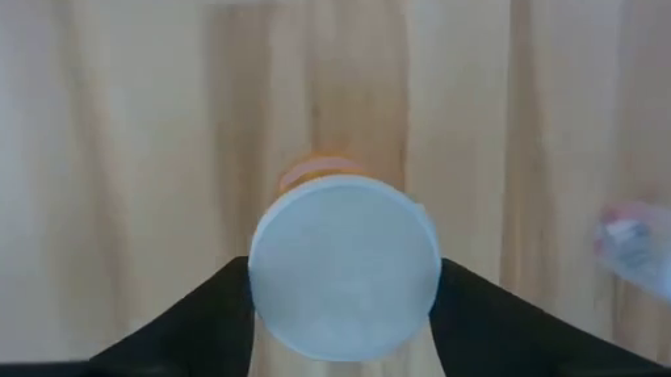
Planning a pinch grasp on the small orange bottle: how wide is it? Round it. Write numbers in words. Two inches.
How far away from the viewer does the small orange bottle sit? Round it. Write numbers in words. Four inches.
